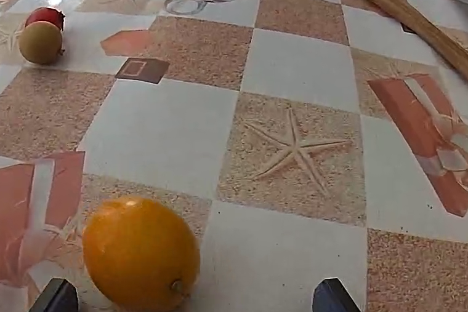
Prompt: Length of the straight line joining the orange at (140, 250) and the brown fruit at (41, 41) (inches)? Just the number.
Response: 5.8

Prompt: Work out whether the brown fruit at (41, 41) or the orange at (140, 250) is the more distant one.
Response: brown fruit

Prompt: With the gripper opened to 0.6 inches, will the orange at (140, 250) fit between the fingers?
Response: no

